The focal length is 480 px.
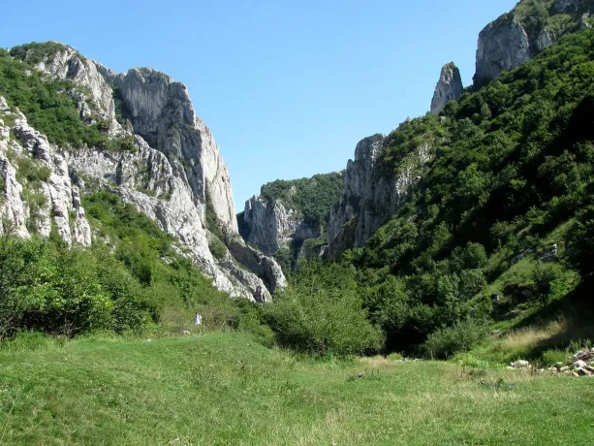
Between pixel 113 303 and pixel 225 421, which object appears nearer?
pixel 225 421

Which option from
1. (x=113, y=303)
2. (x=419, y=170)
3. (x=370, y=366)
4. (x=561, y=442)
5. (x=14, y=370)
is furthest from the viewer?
(x=419, y=170)

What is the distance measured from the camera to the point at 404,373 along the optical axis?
20.0 metres

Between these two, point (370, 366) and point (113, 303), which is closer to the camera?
point (370, 366)

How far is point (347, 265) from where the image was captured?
216 feet

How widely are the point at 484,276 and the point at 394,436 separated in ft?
86.8

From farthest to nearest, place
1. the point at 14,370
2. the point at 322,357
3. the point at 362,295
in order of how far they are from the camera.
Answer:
the point at 362,295, the point at 322,357, the point at 14,370

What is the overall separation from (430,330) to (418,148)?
49.7m

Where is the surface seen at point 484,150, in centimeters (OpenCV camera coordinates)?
(2241, -861, 5794)

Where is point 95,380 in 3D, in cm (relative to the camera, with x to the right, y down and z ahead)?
(-545, 425, 1281)

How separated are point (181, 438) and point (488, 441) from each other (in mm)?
6546

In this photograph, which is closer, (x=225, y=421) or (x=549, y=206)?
(x=225, y=421)

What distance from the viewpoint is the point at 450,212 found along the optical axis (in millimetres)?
52513

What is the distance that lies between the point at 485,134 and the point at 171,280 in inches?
2017

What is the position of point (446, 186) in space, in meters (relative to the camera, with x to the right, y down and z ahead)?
(18.18, -4.43, 59.09)

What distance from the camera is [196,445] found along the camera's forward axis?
34.2 ft

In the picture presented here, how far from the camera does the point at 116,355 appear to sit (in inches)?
702

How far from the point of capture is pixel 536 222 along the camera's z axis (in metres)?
34.6

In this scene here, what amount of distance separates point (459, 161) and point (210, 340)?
4587 centimetres

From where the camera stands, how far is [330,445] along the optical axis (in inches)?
376

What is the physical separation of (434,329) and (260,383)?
61.4ft

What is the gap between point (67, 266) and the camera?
35691 mm

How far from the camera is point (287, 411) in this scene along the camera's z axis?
14.7 meters
